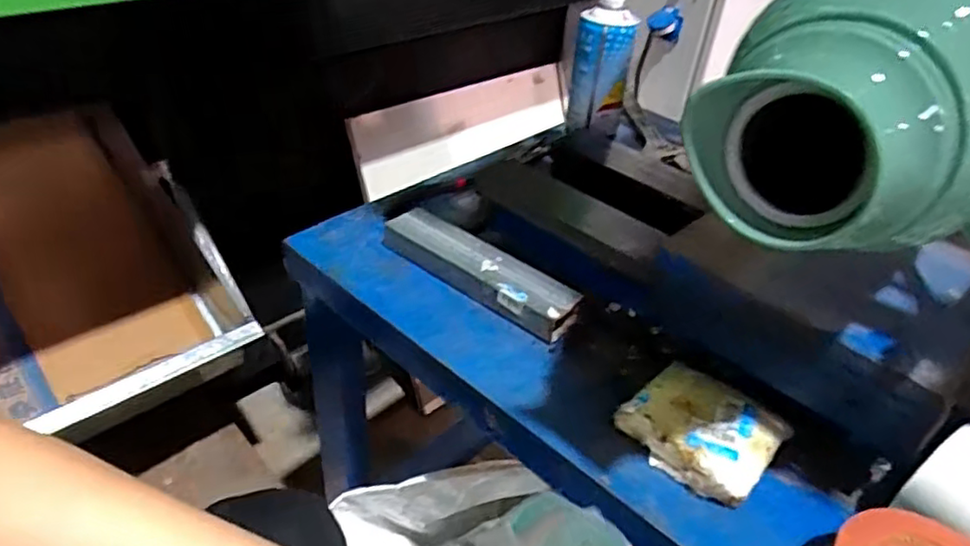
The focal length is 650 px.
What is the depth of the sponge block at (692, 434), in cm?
47.4
